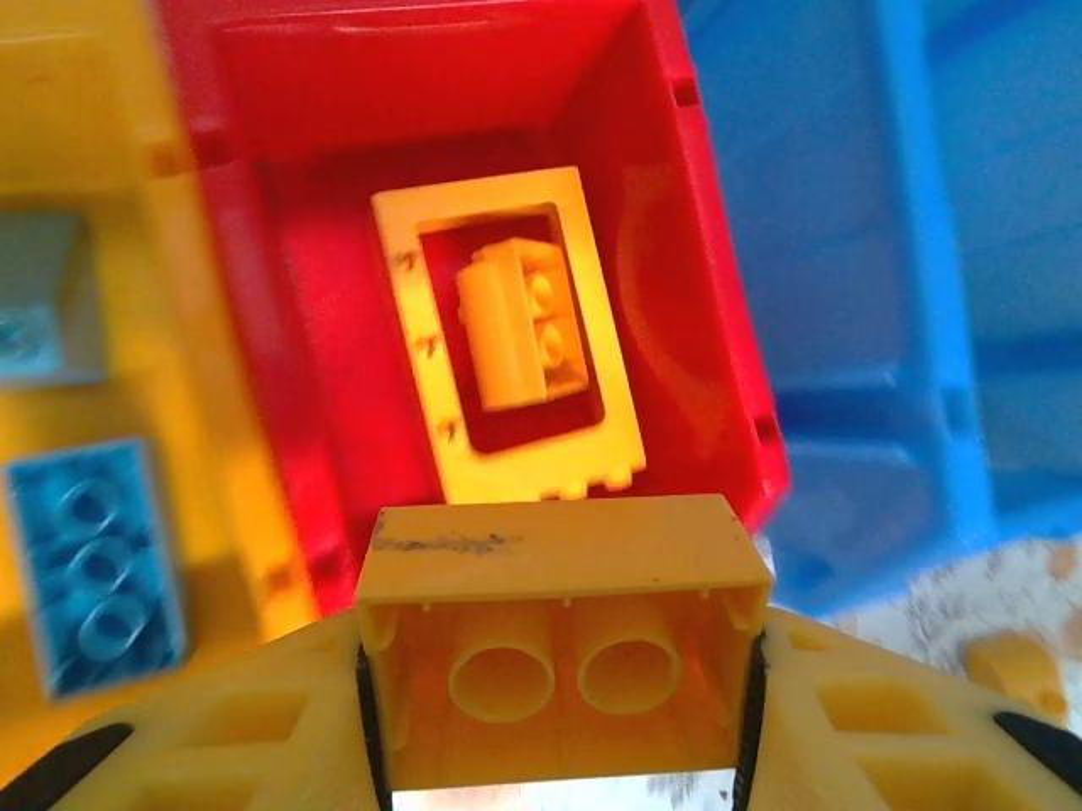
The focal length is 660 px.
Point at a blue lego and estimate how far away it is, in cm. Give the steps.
Location: (98, 575)
Edge pixels: (74, 450), (119, 682)
Span in pixels = sqrt((119 - 74)^2 + (682 - 450)^2) = 236 px
Actual span: about 6.2 cm
Depth = focal length * actual span / span in pixels = 660 * 6.2 / 236 = 17.3 cm
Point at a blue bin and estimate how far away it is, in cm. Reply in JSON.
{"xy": [900, 136], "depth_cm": 14.6}
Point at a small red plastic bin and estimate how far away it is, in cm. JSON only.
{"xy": [322, 105], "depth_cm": 17.3}
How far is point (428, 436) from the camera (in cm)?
19.2
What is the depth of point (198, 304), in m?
0.133
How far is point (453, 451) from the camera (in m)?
0.191
